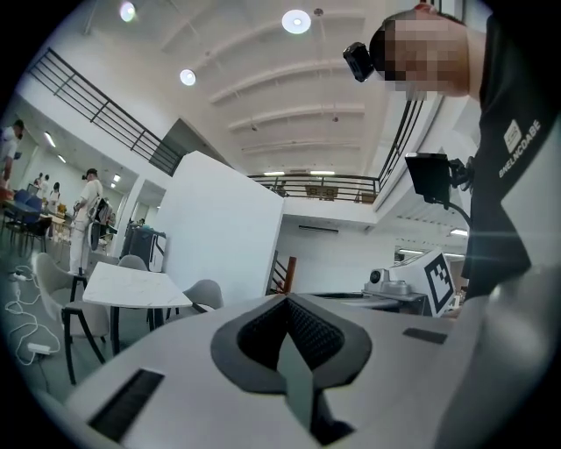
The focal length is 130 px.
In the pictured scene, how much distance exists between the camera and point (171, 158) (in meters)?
3.129

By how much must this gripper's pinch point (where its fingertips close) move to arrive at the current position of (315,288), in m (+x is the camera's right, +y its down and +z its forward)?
(0.870, 1.603, 3.106)

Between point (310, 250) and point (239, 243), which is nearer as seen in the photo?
point (239, 243)

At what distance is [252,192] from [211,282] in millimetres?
1376

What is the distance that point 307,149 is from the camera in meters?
4.854

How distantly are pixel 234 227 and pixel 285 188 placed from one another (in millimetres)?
2329

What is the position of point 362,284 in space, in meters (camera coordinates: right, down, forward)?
(2.086, 1.543, 2.939)

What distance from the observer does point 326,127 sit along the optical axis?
374.1 cm

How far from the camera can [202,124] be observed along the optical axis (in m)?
3.587

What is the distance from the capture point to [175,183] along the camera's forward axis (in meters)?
2.889

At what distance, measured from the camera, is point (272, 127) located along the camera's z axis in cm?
423.0

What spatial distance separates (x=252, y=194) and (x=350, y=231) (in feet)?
9.295

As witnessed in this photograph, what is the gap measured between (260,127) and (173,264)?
511.7 cm

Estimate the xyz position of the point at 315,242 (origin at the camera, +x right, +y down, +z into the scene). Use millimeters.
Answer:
(926, 486, 3568)

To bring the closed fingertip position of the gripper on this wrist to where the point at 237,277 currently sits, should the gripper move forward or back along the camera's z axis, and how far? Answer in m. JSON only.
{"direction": "forward", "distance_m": 1.546}

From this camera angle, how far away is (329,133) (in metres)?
3.939

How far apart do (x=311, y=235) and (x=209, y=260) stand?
2.671 metres

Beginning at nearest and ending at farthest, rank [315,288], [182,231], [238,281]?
[238,281]
[182,231]
[315,288]

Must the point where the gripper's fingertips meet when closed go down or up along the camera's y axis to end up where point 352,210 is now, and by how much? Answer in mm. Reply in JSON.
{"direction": "up", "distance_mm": 400}

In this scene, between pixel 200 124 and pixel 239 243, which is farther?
pixel 200 124

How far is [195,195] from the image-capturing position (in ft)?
7.900

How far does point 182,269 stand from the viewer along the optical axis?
1.938 meters

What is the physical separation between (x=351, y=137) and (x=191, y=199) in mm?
5123

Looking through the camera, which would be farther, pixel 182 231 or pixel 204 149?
pixel 204 149

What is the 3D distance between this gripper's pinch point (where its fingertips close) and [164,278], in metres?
1.467

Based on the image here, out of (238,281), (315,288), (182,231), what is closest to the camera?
(238,281)

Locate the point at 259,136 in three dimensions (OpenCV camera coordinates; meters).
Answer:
(-0.901, -3.551, 4.686)
